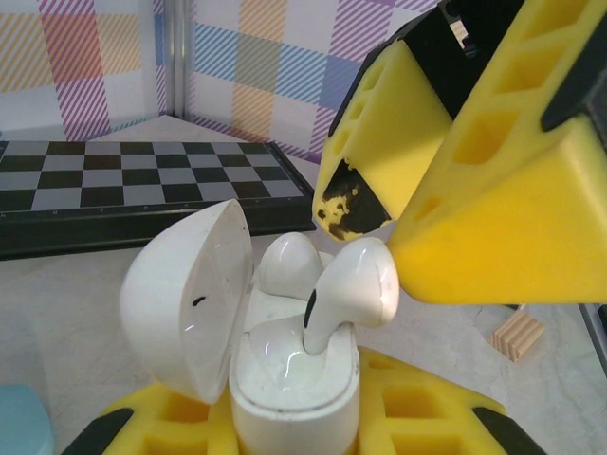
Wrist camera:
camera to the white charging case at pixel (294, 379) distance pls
roughly 0.054 meters
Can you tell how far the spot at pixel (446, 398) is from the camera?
roughly 0.063 meters
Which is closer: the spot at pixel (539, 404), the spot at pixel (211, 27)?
the spot at pixel (539, 404)
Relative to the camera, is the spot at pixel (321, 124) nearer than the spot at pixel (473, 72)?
no
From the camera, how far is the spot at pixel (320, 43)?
roughly 0.630 meters
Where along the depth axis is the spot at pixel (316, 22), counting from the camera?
roughly 0.616 meters
